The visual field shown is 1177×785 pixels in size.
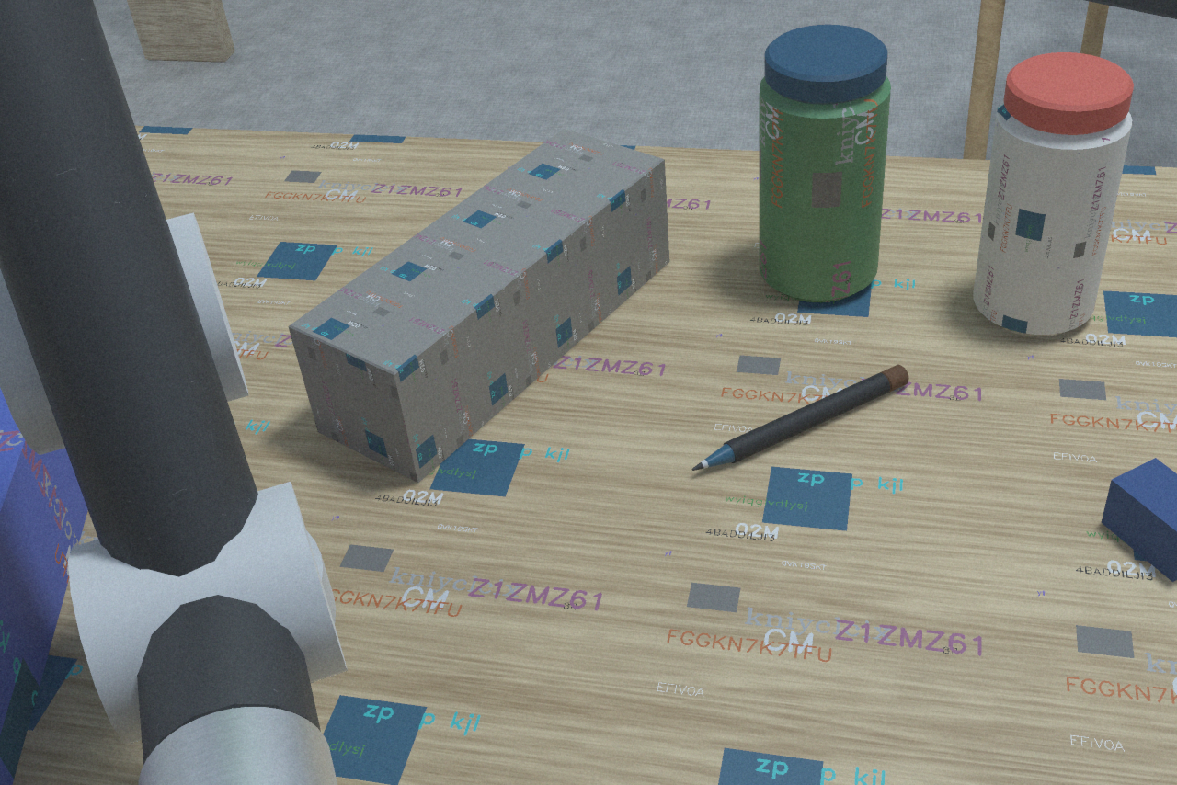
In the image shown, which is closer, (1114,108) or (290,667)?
(290,667)

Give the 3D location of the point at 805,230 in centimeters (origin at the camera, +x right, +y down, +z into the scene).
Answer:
(11.2, -8.3, 68.6)

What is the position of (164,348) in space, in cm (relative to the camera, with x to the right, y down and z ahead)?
(-13.1, -1.4, 41.3)

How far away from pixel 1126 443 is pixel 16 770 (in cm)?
50.1

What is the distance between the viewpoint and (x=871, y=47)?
0.652 metres

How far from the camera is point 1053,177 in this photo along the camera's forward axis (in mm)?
619

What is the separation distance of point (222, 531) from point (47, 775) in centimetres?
17.7

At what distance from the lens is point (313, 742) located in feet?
1.255

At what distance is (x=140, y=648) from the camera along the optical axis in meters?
0.412

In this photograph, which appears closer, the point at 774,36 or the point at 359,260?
the point at 359,260

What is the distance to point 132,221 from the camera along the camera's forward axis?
408mm

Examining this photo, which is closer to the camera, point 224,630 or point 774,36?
point 224,630

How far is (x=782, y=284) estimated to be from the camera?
71.7 cm

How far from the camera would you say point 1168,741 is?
1.634 ft

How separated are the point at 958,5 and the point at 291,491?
231.7cm

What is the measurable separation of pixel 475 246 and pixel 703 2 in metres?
2.057

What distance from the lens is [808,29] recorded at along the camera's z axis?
2.206 ft
